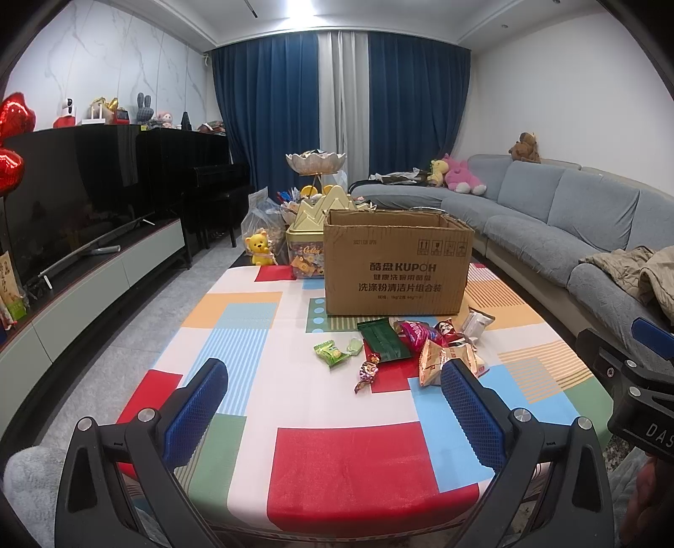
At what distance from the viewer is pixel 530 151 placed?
156.5cm

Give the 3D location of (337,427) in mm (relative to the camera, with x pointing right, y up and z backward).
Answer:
(3, -148, -244)

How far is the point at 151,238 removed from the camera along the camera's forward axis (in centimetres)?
125.5

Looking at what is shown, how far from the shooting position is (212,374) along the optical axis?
0.090m

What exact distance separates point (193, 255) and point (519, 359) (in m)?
2.301

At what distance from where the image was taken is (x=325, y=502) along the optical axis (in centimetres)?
16.8

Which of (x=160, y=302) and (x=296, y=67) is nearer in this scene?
(x=160, y=302)

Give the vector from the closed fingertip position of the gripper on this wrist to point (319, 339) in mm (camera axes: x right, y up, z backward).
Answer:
(-22, -44, -254)

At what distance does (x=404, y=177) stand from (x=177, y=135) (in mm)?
2011

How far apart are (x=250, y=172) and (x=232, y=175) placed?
49.3 cm

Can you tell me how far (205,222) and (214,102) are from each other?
168.1 cm

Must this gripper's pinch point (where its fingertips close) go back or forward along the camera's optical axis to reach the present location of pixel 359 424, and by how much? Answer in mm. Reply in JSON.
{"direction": "forward", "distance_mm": 117}

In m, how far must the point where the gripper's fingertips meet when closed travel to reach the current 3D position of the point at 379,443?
0.160

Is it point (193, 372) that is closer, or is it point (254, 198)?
point (193, 372)

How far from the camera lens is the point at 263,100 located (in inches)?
87.46

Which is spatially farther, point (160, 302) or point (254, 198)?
point (160, 302)

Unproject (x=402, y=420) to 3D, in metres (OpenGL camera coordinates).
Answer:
(0.073, -0.144, -0.248)

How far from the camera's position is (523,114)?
156.5 centimetres

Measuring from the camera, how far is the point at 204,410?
3.12 inches

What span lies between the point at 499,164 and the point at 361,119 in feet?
5.057

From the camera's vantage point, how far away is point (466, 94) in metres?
2.187

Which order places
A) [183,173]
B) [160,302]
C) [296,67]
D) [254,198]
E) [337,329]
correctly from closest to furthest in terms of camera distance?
[337,329]
[254,198]
[160,302]
[183,173]
[296,67]

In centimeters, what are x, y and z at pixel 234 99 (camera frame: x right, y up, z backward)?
(-113.3, 212.3, -221.2)

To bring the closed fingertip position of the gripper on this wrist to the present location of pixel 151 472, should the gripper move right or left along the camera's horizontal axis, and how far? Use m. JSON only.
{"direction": "left", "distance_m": 0.045}

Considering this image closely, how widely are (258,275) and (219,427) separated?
1.331ft

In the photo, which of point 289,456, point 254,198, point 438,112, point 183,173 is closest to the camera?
point 289,456

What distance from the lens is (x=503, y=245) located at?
1.147 meters
